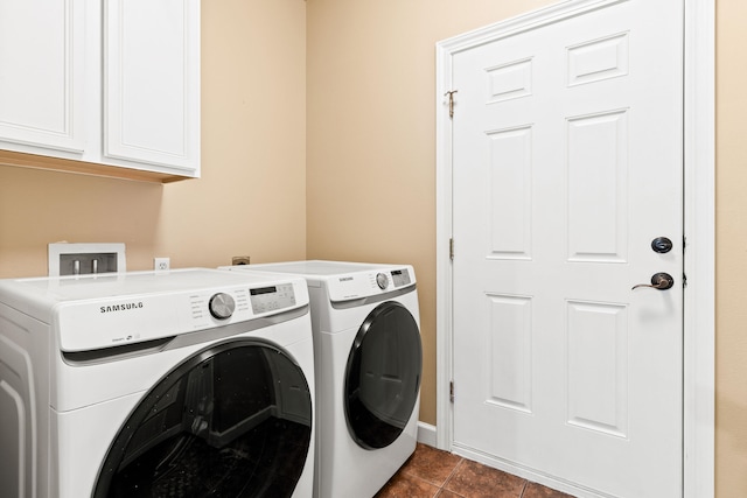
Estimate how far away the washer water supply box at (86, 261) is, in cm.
145.9
